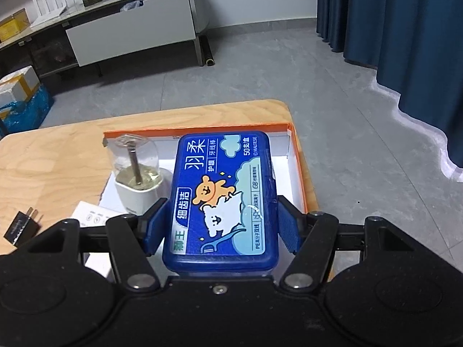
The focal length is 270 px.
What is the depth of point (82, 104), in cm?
121.8
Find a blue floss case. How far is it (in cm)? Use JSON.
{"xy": [223, 226], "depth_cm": 11.6}
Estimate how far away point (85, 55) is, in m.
1.109
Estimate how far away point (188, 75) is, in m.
1.272
